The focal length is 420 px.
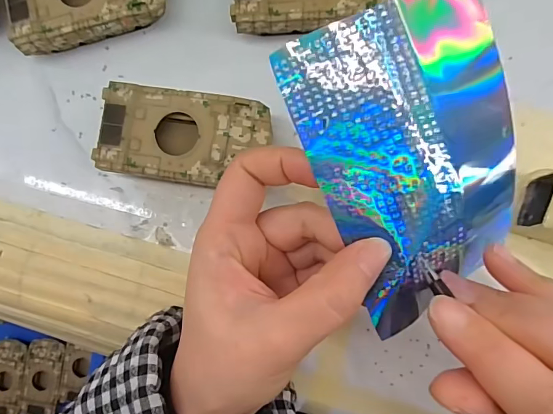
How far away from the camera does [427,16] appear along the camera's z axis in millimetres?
158

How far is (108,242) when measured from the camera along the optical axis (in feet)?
0.807

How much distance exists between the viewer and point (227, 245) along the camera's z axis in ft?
0.573

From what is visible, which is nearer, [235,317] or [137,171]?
[235,317]

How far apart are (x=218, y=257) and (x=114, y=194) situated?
4.41 inches

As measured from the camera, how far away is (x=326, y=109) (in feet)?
0.543

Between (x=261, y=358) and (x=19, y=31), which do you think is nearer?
(x=261, y=358)

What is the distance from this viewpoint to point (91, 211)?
24.9 cm

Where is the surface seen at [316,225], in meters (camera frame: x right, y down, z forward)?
(0.017, 0.009, 0.185)

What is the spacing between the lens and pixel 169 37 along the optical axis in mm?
264

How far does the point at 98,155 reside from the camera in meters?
0.228

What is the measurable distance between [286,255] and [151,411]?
0.091 meters

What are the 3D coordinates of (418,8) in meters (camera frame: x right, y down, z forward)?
(0.049, -0.070, 0.158)

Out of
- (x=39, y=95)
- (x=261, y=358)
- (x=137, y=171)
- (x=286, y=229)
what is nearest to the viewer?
(x=261, y=358)

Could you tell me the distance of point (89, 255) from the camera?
0.794 ft

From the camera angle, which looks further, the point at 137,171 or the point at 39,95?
the point at 39,95

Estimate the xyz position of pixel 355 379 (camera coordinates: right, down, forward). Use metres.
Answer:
(0.044, 0.097, 0.234)

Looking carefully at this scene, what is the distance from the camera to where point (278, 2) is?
238 mm

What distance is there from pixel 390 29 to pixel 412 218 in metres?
0.070

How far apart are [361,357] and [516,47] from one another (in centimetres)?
19.9

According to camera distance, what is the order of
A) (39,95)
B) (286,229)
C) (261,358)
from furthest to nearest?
(39,95)
(286,229)
(261,358)

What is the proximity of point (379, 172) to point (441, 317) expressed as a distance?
5.7cm

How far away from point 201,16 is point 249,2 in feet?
0.136
